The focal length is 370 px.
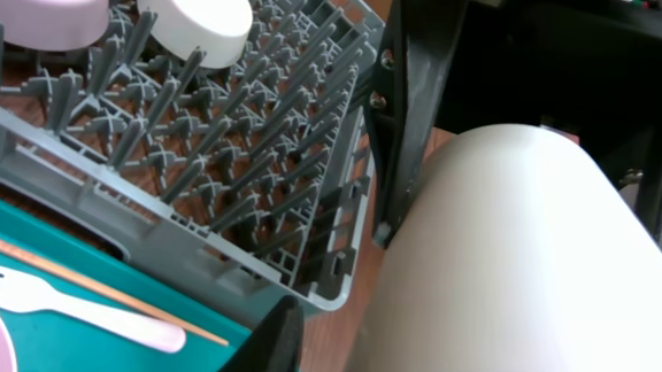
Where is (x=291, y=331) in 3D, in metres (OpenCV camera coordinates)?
(-0.008, 0.031, 0.079)

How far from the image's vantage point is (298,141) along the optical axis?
1.603 ft

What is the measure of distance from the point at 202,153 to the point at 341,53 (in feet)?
1.05

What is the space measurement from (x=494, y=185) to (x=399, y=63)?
0.150 feet

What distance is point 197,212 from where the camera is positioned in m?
0.37

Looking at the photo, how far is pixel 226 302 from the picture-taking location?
33.0cm

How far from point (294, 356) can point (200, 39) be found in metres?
0.36

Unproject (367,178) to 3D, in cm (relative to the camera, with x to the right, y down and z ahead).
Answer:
(4.1, -0.9, 41.9)

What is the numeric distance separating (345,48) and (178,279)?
1.459ft

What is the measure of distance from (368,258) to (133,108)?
0.33m

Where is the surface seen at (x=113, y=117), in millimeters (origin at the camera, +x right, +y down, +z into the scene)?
(-190, -60, 326)

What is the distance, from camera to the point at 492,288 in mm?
64

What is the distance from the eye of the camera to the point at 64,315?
0.28 metres

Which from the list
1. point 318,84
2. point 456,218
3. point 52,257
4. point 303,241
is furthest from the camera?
point 318,84

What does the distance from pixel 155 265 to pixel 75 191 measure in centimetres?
8.5

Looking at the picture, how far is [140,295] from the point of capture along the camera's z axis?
310 millimetres

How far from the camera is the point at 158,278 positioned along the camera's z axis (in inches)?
12.66

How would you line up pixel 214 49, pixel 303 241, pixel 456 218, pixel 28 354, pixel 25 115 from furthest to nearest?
1. pixel 303 241
2. pixel 214 49
3. pixel 25 115
4. pixel 28 354
5. pixel 456 218

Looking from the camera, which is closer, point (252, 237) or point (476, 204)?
point (476, 204)

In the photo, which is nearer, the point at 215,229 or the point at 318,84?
the point at 215,229

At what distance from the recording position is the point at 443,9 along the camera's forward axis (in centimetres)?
10.8

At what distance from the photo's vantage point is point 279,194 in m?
0.45

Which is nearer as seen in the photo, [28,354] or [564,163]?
[564,163]
